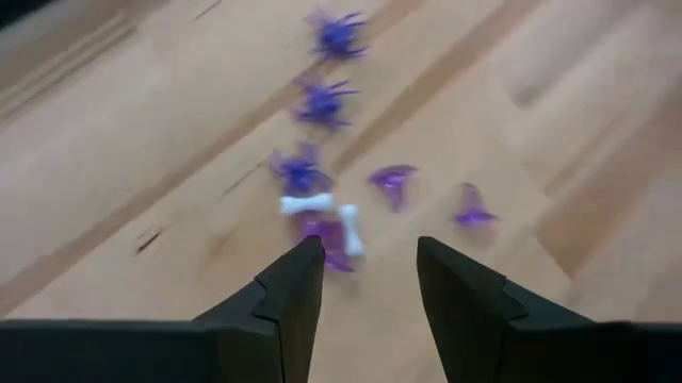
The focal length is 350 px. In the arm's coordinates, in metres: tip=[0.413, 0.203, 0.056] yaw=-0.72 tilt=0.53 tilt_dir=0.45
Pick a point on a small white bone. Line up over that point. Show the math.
Small white bone: pixel (318, 202)
Spot straight below the gripper: (336, 249)
Error right in the image ≈ -0.010 m
Error up in the image ≈ 0.023 m
Image right, in the arm's axes = (cos(yaw), sin(yaw)) = (cos(-0.72), sin(-0.72)) = (0.752, -0.659)
Image up, in the arm's axes = (-sin(yaw), cos(yaw)) = (0.659, 0.752)
Move = error right * image right + error up * image up = -0.010 * (0.752, -0.659) + 0.023 * (0.659, 0.752) = (0.008, 0.024) m
Target = tip + move = (0.413, 0.203) + (0.008, 0.024) = (0.421, 0.227) m
Distance to move = sqrt(0.008^2 + 0.024^2) = 0.025 m
Lined up to begin with (within 0.02 m)? 0.025 >= 0.02, so no
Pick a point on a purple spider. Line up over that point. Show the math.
Purple spider: pixel (296, 169)
Spot straight below the gripper: (336, 249)
Error right in the image ≈ -0.020 m
Error up in the image ≈ 0.040 m
Image right, in the arm's axes = (cos(yaw), sin(yaw)) = (cos(-0.72), sin(-0.72)) = (0.752, -0.659)
Image up, in the arm's axes = (-sin(yaw), cos(yaw)) = (0.659, 0.752)
Move = error right * image right + error up * image up = -0.020 * (0.752, -0.659) + 0.040 * (0.659, 0.752) = (0.011, 0.043) m
Target = tip + move = (0.413, 0.203) + (0.011, 0.043) = (0.424, 0.246) m
Distance to move = sqrt(0.011^2 + 0.043^2) = 0.044 m
Lined up to begin with (within 0.02 m)? 0.044 >= 0.02, so no
